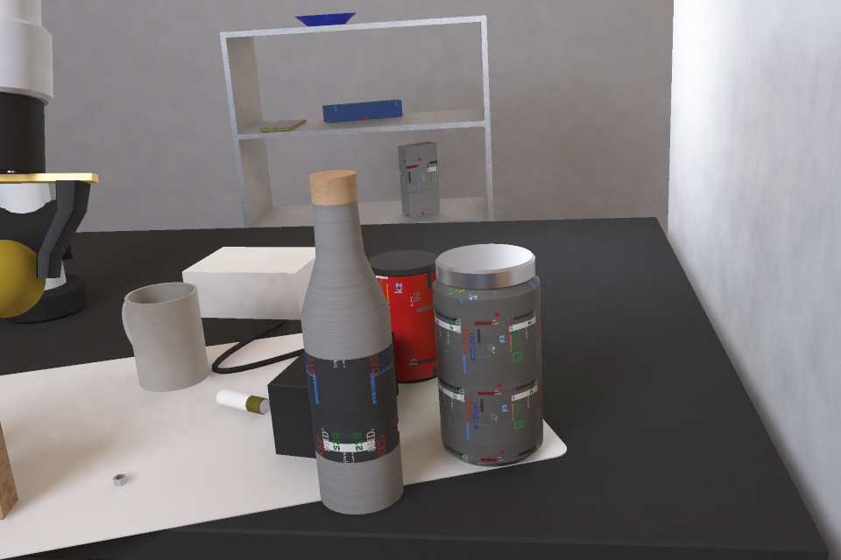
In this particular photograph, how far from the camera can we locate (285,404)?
65.2 cm

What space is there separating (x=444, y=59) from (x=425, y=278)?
2.76 m

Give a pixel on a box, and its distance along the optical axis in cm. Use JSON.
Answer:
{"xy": [252, 282], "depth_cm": 96.9}

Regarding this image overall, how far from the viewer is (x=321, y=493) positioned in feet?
1.96

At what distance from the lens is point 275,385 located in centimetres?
64.9

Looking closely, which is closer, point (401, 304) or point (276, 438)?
point (276, 438)

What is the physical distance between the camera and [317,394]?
1.849 feet

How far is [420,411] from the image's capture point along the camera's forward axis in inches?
28.58

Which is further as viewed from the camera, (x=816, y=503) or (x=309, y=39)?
(x=309, y=39)

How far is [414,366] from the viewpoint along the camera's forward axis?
77.4 cm

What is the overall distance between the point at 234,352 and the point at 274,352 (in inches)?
1.69

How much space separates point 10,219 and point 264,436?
50.1 cm

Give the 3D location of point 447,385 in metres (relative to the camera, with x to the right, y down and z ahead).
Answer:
(0.020, 0.078, 0.624)

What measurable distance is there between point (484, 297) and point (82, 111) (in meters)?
3.35

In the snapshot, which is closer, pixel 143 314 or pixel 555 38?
pixel 143 314

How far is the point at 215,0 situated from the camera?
3.35 m

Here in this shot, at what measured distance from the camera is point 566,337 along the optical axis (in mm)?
871

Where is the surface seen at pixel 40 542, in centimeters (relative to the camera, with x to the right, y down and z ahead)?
(-25.7, 17.8, 57.2)
